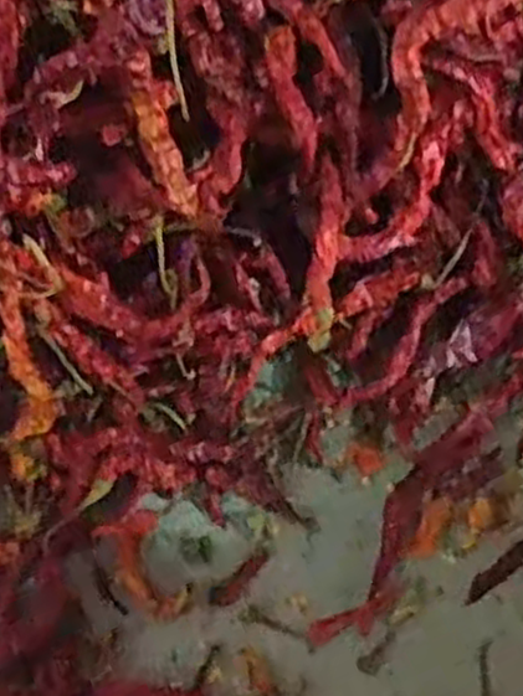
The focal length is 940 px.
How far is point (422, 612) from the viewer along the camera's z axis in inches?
16.25

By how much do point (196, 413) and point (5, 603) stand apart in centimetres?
12.3

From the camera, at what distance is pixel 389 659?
0.405m

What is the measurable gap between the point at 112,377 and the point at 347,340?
108 millimetres

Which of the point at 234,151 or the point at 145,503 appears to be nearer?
the point at 234,151

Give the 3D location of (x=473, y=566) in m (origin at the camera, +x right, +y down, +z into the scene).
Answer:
(0.097, 0.100, 0.420)

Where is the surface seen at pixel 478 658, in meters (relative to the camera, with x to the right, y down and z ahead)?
(0.097, 0.138, 0.406)

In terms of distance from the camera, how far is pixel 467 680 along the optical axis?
402 mm

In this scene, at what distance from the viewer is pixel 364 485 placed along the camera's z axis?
0.437 metres

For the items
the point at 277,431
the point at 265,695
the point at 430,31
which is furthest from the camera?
the point at 277,431

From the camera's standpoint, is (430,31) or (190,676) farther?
(190,676)

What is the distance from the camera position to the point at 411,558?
41.9 centimetres

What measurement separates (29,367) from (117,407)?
48 mm

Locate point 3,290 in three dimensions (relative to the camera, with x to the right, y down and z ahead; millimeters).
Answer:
(-103, -22, 377)

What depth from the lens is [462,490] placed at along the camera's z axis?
43.1cm

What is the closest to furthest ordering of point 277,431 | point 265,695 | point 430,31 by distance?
point 430,31 < point 265,695 < point 277,431

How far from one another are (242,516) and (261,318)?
9.2 centimetres

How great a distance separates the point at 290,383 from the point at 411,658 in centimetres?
14.0

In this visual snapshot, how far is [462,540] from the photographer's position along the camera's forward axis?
42.4cm

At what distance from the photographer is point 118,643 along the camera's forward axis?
403 millimetres

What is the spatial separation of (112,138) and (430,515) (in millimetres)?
215

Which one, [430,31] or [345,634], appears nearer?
[430,31]

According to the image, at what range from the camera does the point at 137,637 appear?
406 mm
